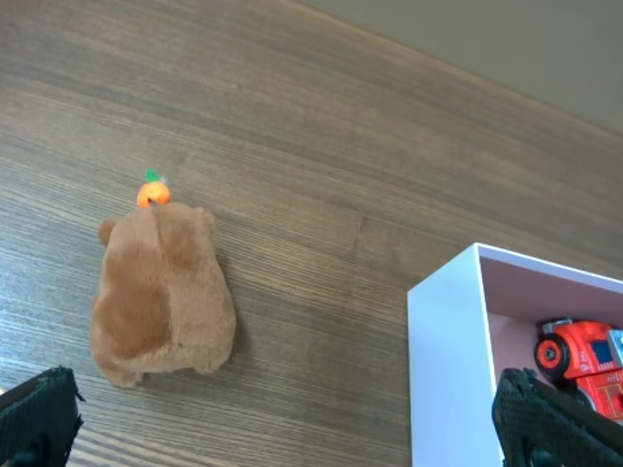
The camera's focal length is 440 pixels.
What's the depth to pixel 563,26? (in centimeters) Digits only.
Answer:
50.4
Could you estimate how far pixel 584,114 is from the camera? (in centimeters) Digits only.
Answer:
59.5
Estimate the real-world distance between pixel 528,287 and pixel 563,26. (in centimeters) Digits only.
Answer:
34.2
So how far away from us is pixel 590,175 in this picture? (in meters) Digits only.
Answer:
0.538
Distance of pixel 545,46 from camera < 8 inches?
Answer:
nope
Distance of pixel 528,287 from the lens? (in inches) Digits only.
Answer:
13.4
